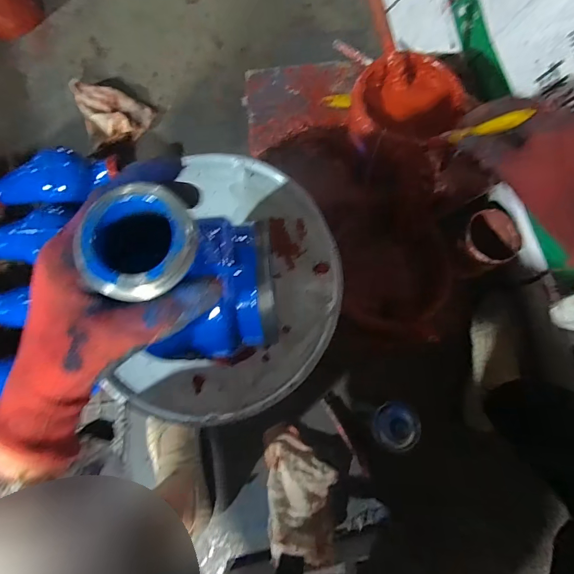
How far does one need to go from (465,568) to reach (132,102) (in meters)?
1.076

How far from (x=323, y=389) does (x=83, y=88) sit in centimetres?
80.0

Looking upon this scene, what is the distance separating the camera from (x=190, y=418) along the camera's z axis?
0.390m

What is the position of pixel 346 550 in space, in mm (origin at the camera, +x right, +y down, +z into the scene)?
(93, 420, 662)

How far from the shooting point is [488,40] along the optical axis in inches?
23.80

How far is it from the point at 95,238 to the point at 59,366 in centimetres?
7.2

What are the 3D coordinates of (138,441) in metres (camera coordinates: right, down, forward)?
(-0.273, 0.279, 0.714)

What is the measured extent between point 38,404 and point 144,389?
0.653ft

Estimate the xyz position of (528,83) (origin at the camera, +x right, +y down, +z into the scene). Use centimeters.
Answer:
(36.2, -30.8, 55.7)

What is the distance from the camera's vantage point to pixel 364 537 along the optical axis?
673mm

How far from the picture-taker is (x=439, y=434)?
0.739 meters

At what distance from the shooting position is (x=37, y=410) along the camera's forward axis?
204 mm

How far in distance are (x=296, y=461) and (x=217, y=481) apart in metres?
0.151

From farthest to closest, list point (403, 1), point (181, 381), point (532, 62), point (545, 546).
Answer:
point (403, 1)
point (545, 546)
point (532, 62)
point (181, 381)

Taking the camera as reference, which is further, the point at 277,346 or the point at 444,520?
the point at 444,520

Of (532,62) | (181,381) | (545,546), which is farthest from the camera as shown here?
(545,546)

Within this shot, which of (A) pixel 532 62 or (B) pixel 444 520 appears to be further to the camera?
(B) pixel 444 520

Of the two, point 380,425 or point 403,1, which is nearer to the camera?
point 380,425

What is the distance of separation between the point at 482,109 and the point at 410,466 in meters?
0.621

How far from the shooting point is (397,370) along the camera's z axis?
2.458 feet

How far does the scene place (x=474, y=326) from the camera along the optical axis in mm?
701

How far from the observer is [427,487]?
723 mm

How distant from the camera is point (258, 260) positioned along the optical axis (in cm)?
26.6
